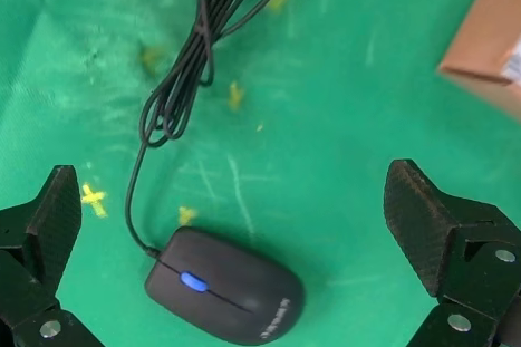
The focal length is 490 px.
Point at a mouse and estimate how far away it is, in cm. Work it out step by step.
Pixel: (219, 285)
Opposite edges: (206, 332), (246, 248)
Apparent span = √((246 − 206)² + (332 − 248)²) = 93 px
Real span ≈ 6.1 cm
Distance = focal length × real span ÷ apparent span = 490 × 6.1 ÷ 93 = 32.1 cm
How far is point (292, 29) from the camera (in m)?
0.279
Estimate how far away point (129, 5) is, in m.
0.248
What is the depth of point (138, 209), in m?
0.287
